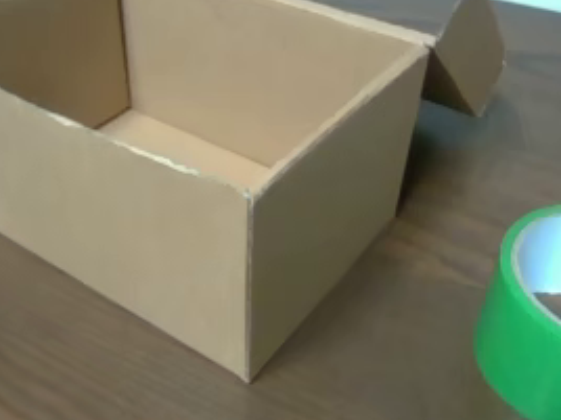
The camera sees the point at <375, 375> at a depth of 11.2 inches.
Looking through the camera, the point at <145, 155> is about 9.1 inches away.
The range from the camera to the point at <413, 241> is 13.9 inches.
